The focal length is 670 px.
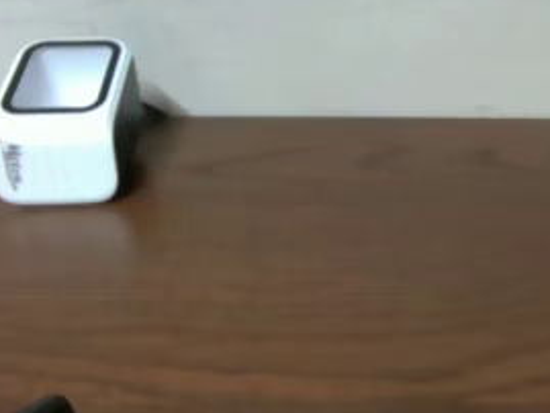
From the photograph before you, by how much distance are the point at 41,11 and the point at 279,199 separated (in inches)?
10.90

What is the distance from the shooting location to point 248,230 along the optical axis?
45.1 centimetres

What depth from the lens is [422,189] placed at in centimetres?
47.3

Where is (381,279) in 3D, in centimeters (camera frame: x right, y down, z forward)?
(6.4, 4.3, 39.0)

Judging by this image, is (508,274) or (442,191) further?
(442,191)

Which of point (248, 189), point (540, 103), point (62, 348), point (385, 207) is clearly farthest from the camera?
point (540, 103)

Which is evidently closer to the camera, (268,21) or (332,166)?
(332,166)

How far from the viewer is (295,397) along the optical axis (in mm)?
319

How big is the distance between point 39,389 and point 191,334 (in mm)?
75

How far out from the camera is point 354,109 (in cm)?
59.3

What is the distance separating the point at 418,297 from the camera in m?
0.371

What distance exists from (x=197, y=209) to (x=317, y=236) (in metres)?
0.094

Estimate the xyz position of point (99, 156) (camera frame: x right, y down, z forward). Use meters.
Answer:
(-0.114, -0.033, 0.473)

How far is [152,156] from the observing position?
0.560 metres

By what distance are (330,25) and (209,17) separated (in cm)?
10.1

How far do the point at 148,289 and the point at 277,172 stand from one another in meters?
0.151

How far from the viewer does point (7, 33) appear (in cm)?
61.6

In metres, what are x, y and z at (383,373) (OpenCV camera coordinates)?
(0.054, 0.083, 0.324)

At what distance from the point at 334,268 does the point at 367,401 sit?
108mm

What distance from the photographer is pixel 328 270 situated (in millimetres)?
403

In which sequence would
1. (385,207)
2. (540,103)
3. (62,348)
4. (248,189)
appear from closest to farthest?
(62,348) → (385,207) → (248,189) → (540,103)

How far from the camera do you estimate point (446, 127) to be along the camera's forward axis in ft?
1.835

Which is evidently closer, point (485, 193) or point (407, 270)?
point (407, 270)
